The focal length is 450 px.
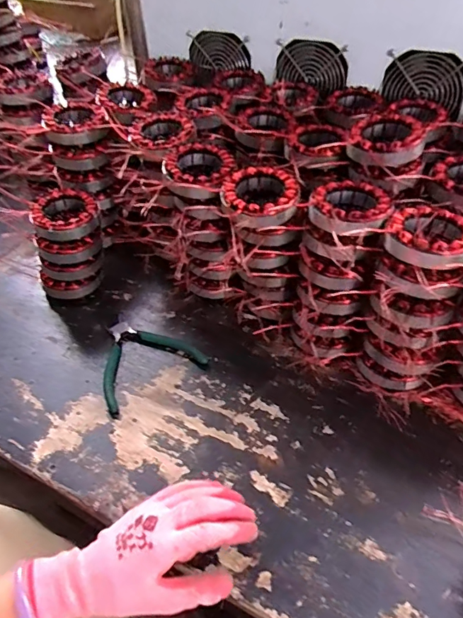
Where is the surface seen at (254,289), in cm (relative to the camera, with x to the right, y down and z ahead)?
(3.1, -2.4, 61.1)

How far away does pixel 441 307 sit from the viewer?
46.1cm

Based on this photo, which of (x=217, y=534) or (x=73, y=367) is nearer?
(x=217, y=534)

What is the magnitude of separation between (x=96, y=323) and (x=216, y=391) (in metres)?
0.21

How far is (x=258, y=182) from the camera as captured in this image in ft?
1.78

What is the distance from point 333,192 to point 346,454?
0.29 m

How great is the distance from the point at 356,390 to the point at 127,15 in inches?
30.05

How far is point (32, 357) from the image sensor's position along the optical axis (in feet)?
1.93

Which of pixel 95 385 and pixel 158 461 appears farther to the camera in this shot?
pixel 95 385

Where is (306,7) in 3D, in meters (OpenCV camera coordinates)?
(0.108, -0.429, 0.672)

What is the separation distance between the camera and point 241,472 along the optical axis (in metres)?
0.46

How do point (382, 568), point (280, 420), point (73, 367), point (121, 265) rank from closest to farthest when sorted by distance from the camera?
point (382, 568) → point (280, 420) → point (73, 367) → point (121, 265)

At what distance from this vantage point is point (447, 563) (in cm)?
39.5

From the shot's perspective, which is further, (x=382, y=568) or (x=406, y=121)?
(x=406, y=121)

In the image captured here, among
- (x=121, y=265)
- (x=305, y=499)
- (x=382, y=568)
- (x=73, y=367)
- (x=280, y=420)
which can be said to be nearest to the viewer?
(x=382, y=568)

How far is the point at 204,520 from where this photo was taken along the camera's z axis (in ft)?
1.20

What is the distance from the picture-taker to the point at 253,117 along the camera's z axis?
0.67 m

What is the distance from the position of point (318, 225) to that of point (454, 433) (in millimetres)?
273

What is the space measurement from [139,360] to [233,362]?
12.0cm

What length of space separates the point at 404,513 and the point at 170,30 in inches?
32.12

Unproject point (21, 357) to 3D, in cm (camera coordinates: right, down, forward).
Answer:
(-27.4, 6.4, 58.5)

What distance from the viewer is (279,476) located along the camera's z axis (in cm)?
45.9

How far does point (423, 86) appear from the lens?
66.9cm
